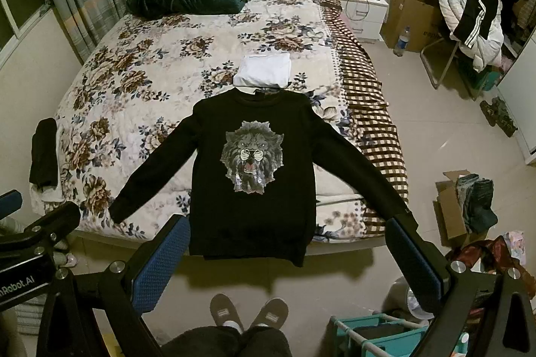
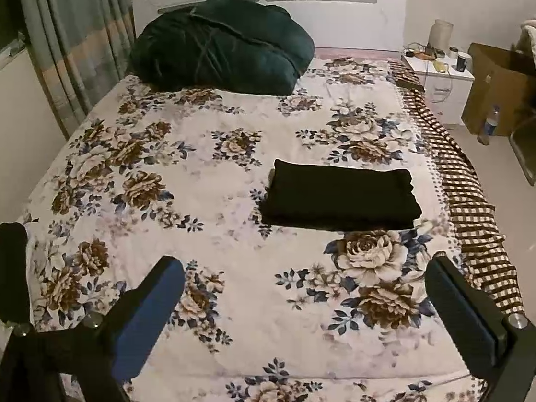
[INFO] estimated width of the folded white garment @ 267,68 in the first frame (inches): 9.0
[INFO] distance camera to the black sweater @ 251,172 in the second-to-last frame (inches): 27.6
